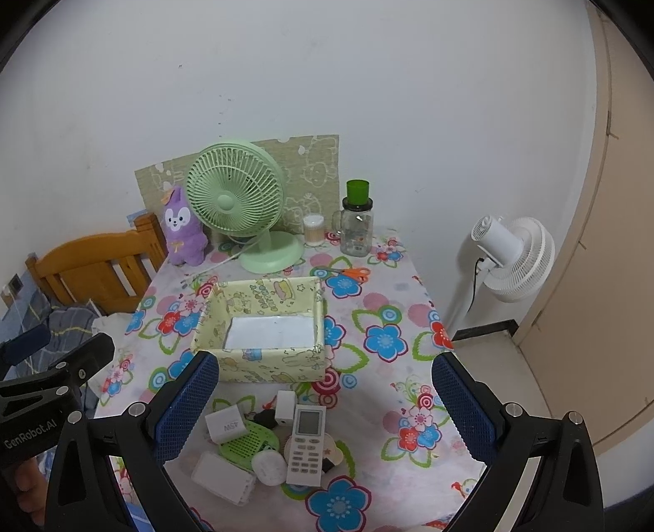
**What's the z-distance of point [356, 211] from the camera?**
Maybe 57.9 centimetres.

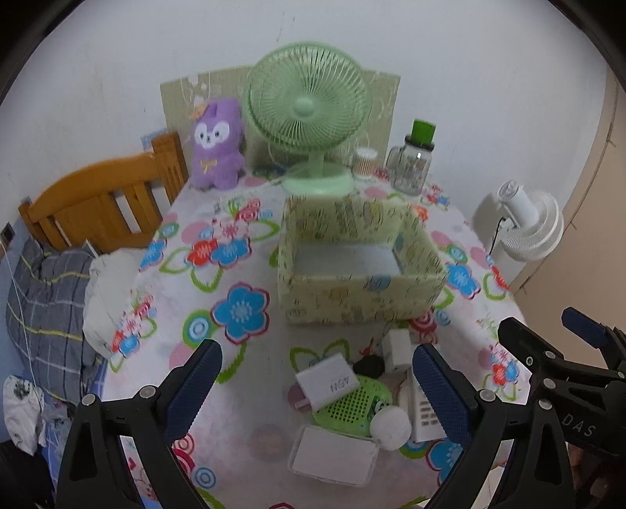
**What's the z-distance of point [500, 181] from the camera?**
Maybe 66.6 centimetres.

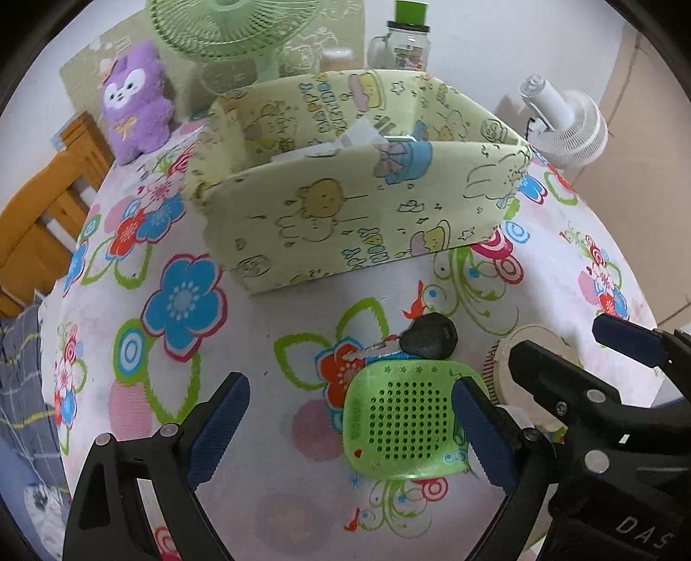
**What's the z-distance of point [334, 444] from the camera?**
Maybe 14.0 centimetres.

